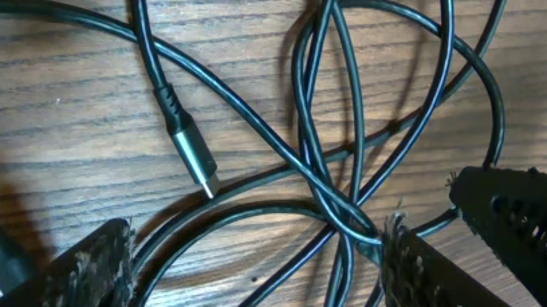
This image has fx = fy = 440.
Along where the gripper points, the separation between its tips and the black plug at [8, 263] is 2.2 centimetres.
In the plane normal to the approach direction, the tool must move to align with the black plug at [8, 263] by 7.6 centimetres to the left and 3.1 centimetres down.
